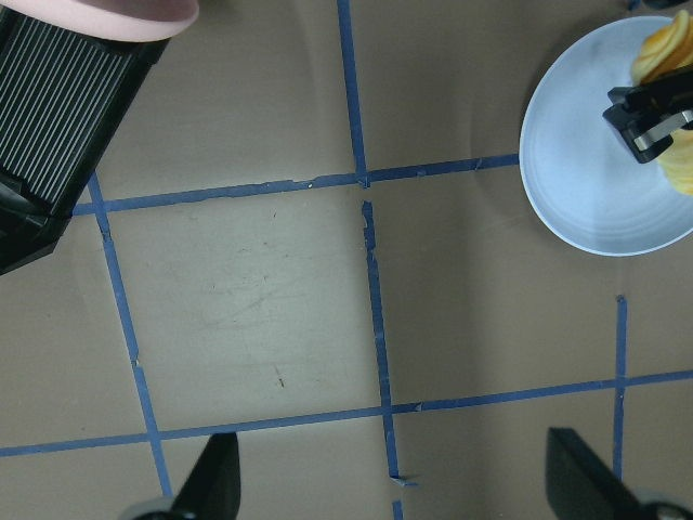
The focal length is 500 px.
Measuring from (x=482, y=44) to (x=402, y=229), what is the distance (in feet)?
0.56

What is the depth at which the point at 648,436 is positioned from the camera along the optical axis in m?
0.53

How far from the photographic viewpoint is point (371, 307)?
19.05 inches

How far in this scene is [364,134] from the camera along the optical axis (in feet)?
1.45

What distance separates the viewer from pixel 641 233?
459mm

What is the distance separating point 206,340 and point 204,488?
15.21 inches

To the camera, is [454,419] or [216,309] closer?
[216,309]

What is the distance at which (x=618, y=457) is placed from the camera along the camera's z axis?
535 mm

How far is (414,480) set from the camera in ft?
1.76

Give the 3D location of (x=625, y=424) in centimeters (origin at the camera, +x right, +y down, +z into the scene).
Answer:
(28.9, 17.0, 52.5)

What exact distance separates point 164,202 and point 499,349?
0.35m

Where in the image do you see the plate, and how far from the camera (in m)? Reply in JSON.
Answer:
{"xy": [585, 163], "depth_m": 0.450}

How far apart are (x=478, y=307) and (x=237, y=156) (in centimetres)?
26.5

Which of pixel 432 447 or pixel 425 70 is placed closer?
pixel 425 70

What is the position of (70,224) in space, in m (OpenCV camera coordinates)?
(-0.252, -0.034, 0.454)

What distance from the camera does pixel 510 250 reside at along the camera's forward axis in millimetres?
473

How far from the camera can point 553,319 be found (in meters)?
0.49

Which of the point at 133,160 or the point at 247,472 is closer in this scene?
the point at 133,160
